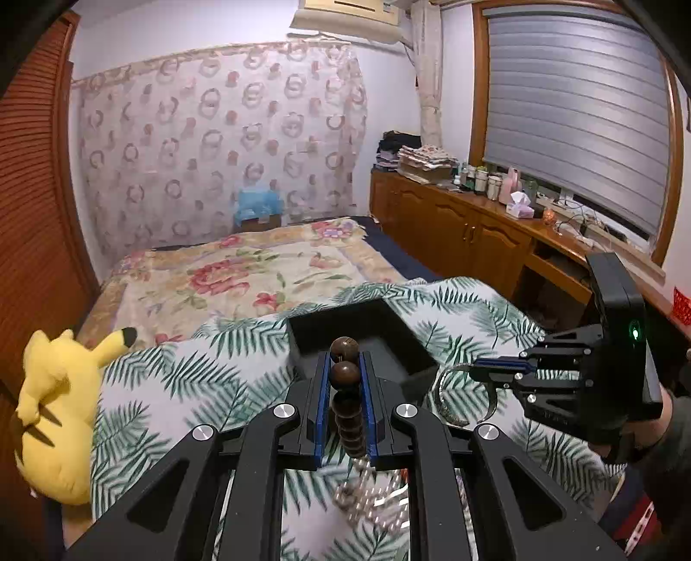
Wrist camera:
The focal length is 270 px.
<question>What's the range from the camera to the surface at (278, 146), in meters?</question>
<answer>The depth is 1.745 meters.</answer>
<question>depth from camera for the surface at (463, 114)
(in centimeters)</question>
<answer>About 154.0 centimeters from the camera.</answer>
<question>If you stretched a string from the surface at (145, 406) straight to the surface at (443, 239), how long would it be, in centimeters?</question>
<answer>About 168.8 centimeters apart.</answer>
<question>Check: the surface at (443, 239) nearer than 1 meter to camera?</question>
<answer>No.</answer>
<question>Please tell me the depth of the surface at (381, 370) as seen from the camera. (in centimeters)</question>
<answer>Roughly 31.0 centimeters.</answer>
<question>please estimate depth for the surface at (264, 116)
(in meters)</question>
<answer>About 1.568 meters.</answer>
